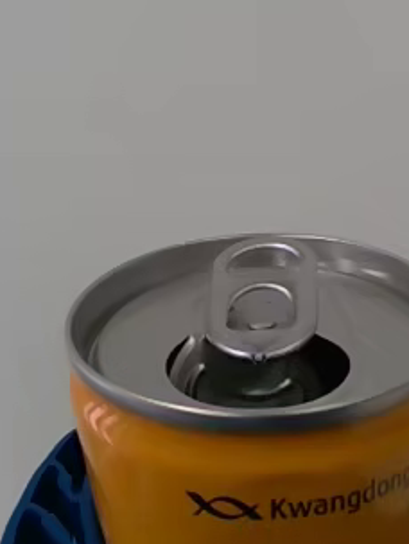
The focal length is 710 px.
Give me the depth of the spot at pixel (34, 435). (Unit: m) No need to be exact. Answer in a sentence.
From where the picture was taken, the spot at pixel (34, 435) is about 0.41 m away.

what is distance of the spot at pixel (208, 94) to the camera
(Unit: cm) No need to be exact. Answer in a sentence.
In this image, the depth of the spot at pixel (208, 94) is roughly 32 cm.

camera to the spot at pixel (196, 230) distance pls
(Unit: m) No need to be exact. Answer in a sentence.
Measured from the camera, the spot at pixel (196, 230) is 0.34 m away.

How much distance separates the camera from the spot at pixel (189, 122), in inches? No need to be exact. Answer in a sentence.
The distance between the lens and the spot at pixel (189, 122) is 13 in.

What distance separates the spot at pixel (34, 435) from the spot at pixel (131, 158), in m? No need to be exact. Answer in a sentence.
In the real scene, the spot at pixel (34, 435) and the spot at pixel (131, 158) are separated by 0.17 m, point to point.

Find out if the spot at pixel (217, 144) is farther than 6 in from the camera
Yes.

